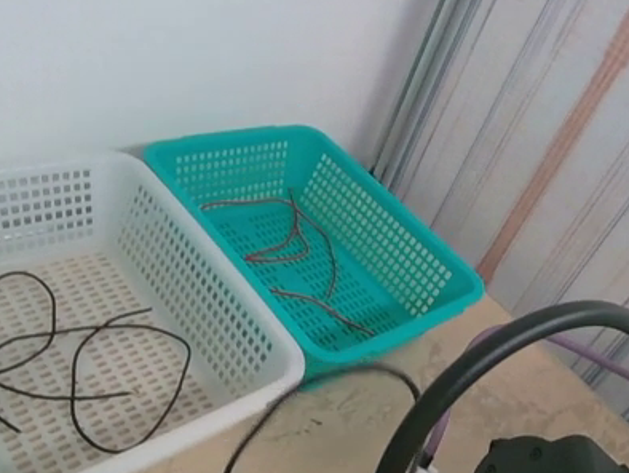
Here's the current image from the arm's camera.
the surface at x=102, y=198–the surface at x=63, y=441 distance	11 inches
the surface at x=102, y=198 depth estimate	28 inches
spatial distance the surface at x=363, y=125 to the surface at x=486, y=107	9 inches
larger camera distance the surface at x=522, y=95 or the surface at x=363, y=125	the surface at x=363, y=125
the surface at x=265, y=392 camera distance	20 inches
